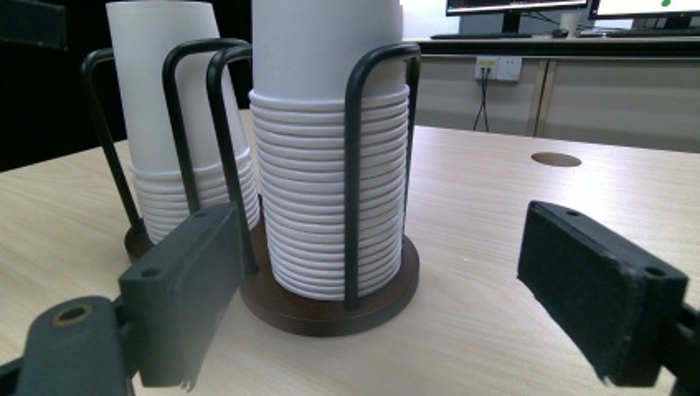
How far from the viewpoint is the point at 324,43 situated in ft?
0.442

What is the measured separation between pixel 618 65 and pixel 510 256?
148.5cm

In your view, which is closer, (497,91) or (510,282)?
(510,282)

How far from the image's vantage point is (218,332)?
178 millimetres

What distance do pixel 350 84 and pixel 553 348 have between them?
0.487ft

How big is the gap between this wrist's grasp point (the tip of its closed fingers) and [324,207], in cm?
5.0

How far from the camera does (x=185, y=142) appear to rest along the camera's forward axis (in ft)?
0.631

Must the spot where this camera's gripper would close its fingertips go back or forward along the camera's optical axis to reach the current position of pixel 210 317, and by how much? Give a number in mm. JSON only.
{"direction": "back", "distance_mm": 31}

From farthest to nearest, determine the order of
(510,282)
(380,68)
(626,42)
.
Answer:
(626,42), (510,282), (380,68)

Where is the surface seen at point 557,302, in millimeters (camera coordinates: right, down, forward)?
(42, 21, 72)

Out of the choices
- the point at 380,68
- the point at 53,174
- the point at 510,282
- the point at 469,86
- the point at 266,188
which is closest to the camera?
the point at 380,68

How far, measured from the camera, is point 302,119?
0.142m

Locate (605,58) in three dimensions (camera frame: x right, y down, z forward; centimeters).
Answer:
(85.9, -46.7, 119.5)

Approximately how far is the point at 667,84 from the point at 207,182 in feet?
5.392

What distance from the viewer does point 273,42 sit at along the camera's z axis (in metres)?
0.137

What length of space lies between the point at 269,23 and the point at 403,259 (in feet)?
0.469

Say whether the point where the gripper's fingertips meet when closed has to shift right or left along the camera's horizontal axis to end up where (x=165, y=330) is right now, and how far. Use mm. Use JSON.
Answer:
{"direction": "left", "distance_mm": 43}

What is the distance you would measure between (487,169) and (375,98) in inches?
10.37

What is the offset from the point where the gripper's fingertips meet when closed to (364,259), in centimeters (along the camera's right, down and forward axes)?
(-0.2, 2.3, 6.1)

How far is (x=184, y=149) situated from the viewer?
0.192m

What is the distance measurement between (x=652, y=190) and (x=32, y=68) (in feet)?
3.109

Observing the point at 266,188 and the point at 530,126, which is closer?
the point at 266,188

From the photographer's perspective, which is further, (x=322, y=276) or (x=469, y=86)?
(x=469, y=86)

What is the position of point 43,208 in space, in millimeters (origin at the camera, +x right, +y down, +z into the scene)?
(-272, 10, 317)

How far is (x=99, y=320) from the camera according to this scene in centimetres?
5.9

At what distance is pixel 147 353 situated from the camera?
0.068 meters

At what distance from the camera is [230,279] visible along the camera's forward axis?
93 mm
